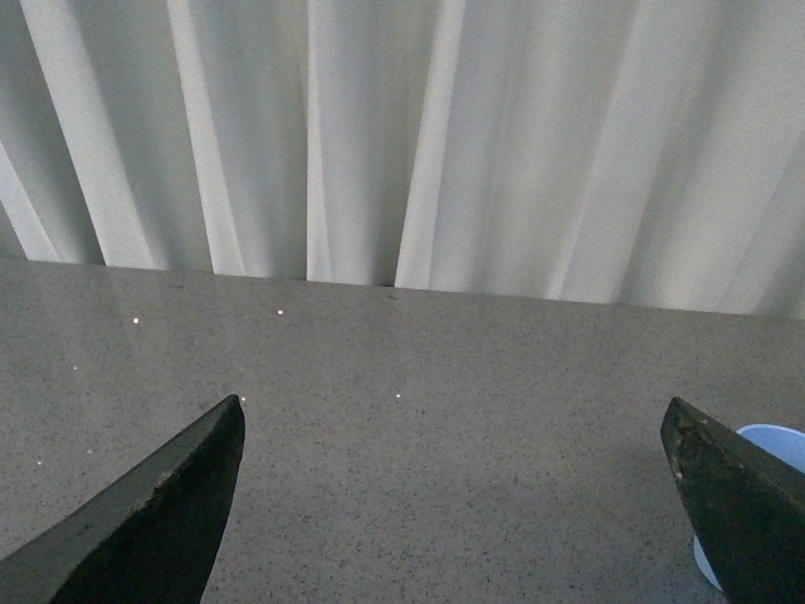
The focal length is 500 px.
Wrist-cam up/down from the gripper's centerline toward the blue cup at (780, 443) ... down
required lateral move for the blue cup at (780, 443) ... right
end effector to the blue cup at (780, 443) axial (mm) ... 161
